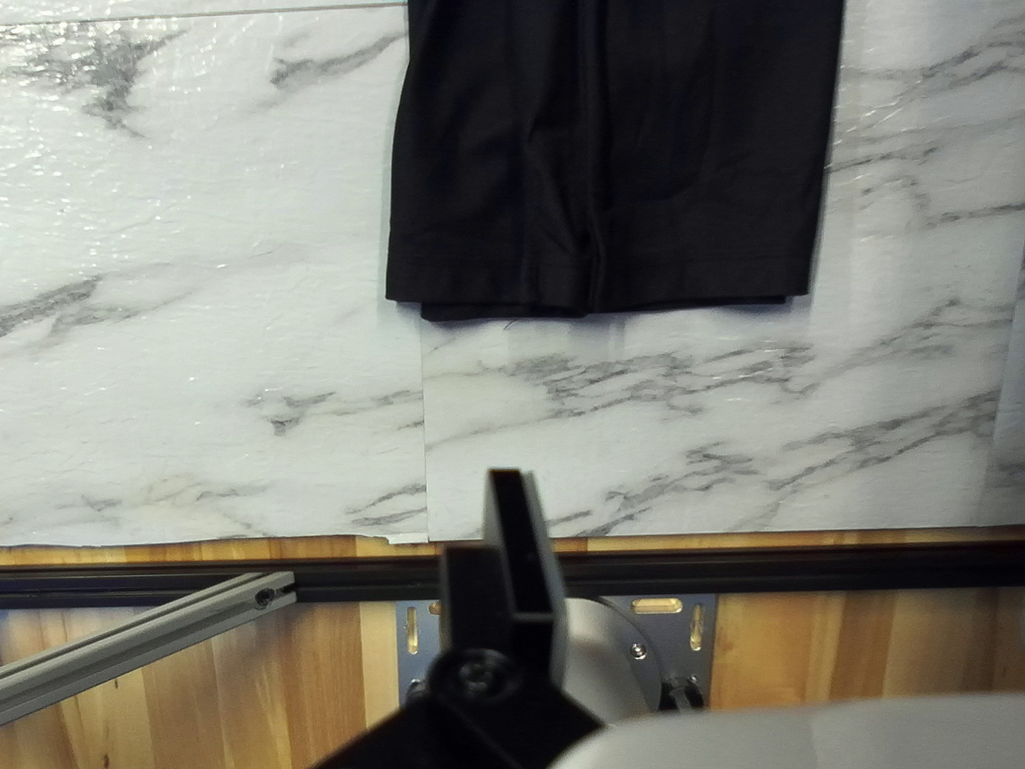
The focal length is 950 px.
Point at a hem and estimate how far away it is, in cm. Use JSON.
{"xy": [603, 297], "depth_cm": 47.5}
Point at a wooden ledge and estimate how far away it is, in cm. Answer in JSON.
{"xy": [155, 691], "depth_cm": 58.7}
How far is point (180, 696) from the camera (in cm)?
58.8
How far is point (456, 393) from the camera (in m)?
0.512
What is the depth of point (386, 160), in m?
0.473
